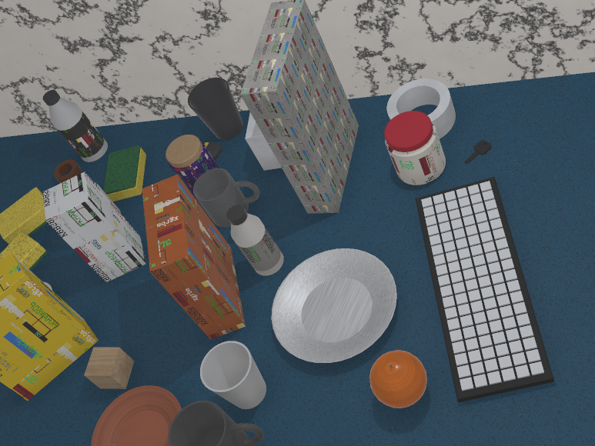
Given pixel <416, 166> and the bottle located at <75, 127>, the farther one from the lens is the bottle located at <75, 127>.
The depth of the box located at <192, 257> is 1.2 meters.
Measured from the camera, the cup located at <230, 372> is 1.3 meters away.
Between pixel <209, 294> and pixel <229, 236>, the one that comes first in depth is pixel <209, 294>.
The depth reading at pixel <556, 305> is 1.2 meters.
